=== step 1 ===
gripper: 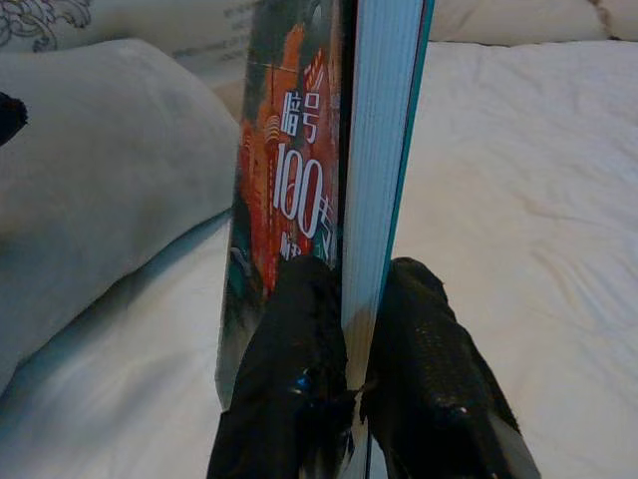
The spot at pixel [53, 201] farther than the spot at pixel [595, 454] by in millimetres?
55 mm
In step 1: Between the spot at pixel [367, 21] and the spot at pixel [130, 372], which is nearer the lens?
the spot at pixel [367, 21]
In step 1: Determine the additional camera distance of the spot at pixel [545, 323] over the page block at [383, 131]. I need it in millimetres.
247 mm
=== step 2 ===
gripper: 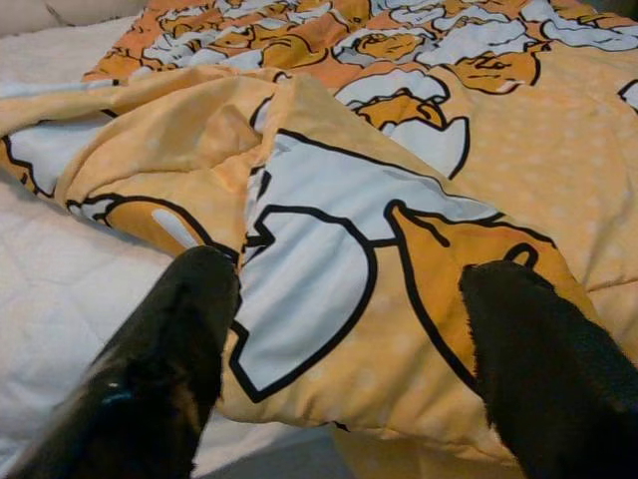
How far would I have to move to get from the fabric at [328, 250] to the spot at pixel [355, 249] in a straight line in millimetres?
16 mm
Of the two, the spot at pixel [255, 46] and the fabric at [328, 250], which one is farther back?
the spot at pixel [255, 46]
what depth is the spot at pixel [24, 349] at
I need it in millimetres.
297 mm
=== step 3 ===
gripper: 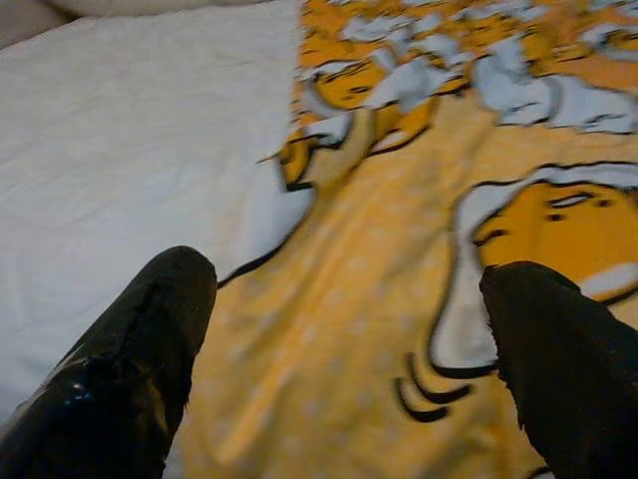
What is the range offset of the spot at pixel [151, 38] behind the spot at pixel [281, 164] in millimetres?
579 mm
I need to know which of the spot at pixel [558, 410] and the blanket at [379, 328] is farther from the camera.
the blanket at [379, 328]
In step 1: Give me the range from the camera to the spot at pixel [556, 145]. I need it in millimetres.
522 mm
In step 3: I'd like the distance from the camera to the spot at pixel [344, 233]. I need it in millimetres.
295 mm
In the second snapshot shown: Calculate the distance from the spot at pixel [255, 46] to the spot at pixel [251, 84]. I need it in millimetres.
391 mm
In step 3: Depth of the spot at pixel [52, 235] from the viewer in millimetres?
371 mm
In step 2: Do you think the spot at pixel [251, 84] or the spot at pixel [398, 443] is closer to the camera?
the spot at pixel [398, 443]
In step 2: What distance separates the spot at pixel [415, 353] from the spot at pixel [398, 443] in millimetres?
73 mm
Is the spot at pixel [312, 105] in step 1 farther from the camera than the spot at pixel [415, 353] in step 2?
no
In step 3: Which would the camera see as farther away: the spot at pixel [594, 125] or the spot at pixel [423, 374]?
the spot at pixel [594, 125]
